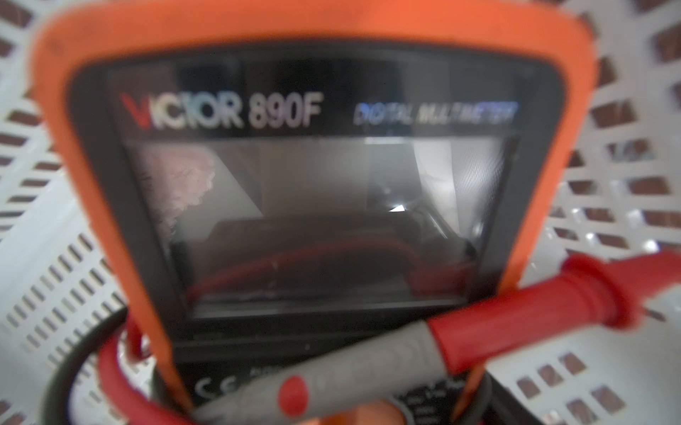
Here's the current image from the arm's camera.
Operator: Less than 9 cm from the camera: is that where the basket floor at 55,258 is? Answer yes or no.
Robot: no
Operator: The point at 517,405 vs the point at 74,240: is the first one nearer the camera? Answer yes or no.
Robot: yes
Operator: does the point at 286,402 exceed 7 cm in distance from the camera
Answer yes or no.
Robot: no
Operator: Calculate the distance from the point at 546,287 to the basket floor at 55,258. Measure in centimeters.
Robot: Around 21.0 cm.
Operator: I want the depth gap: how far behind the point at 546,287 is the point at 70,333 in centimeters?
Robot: My estimate is 8.4 cm.
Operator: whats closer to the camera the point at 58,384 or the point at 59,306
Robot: The point at 58,384.
